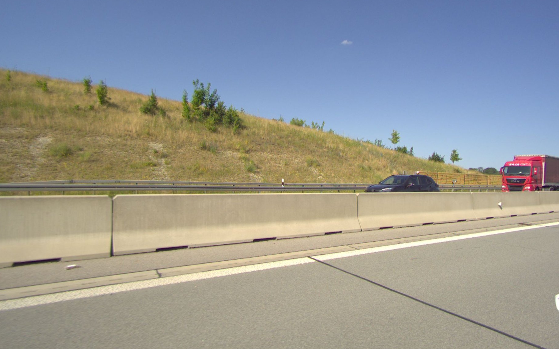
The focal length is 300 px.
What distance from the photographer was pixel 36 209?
15.7 ft

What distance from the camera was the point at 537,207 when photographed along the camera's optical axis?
14406 mm

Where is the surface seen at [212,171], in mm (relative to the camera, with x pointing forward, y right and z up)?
(25918, -5786, 233)

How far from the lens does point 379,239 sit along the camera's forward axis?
710 centimetres

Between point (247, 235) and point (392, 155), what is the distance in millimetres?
43615

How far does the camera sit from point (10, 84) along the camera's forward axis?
90.7ft

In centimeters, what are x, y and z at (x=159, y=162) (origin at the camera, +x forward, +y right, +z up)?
(2464, -984, 96)

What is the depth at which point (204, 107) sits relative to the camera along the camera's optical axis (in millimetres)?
35346

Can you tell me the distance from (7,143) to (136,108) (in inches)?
497

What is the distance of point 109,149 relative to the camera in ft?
78.8

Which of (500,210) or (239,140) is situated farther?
(239,140)

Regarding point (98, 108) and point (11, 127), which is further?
point (98, 108)

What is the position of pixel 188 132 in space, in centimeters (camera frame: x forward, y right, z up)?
(3075, -925, 412)

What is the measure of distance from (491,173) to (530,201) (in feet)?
113

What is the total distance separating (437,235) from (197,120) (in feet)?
99.2

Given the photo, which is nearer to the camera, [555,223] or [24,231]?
[24,231]

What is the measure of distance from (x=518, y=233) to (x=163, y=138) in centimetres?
2692

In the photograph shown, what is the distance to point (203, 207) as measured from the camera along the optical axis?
6.21 meters

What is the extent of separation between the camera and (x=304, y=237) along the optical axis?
7155 mm

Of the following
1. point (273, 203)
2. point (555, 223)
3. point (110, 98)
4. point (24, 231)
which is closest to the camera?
point (24, 231)

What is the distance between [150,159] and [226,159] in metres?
6.88

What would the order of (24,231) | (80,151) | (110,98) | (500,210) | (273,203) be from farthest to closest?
(110,98)
(80,151)
(500,210)
(273,203)
(24,231)

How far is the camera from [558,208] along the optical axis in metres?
15.2
